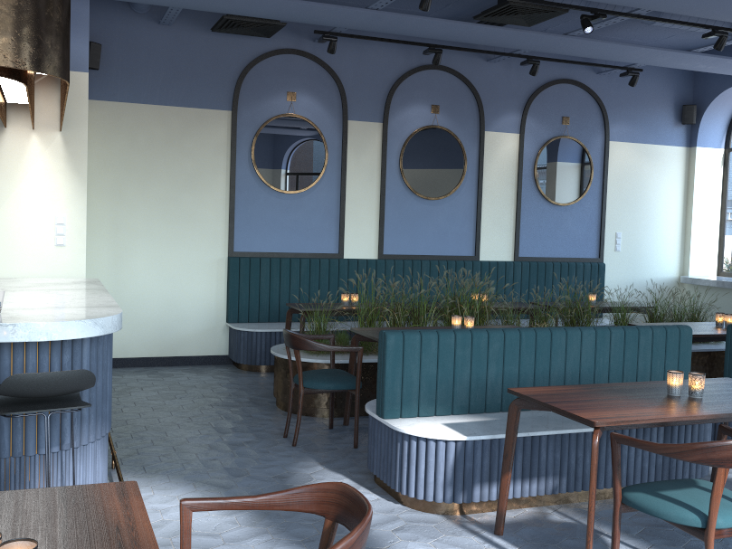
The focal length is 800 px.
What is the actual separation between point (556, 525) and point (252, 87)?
573cm

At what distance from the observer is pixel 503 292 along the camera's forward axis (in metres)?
9.65

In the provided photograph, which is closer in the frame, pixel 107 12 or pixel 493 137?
pixel 107 12

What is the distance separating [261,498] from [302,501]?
124mm

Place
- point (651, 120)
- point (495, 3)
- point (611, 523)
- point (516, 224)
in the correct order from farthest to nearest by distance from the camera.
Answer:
1. point (651, 120)
2. point (516, 224)
3. point (495, 3)
4. point (611, 523)

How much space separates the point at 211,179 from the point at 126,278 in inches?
52.7

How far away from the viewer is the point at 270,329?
8072 mm

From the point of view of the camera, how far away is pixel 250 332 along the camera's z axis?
26.5 ft

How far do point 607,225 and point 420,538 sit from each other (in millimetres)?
7087

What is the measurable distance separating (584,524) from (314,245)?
16.7ft

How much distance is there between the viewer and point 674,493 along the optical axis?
11.1 feet

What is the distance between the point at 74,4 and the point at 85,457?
13.1ft

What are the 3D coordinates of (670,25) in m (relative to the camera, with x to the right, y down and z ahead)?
(2.92, -2.39, 7.77)

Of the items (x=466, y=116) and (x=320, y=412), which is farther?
(x=466, y=116)

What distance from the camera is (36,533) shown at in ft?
6.58

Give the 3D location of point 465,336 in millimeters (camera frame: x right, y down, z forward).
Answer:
(581, 365, 4712)

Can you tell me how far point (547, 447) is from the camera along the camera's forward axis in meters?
4.50

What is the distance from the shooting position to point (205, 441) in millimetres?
5568

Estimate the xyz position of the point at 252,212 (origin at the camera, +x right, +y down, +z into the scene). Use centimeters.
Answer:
(-121, -67, 852)

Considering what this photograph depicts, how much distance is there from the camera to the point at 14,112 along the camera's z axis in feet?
20.1

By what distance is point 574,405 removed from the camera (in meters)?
3.72

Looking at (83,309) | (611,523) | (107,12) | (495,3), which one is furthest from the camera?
(495,3)

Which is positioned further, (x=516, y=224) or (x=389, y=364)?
(x=516, y=224)
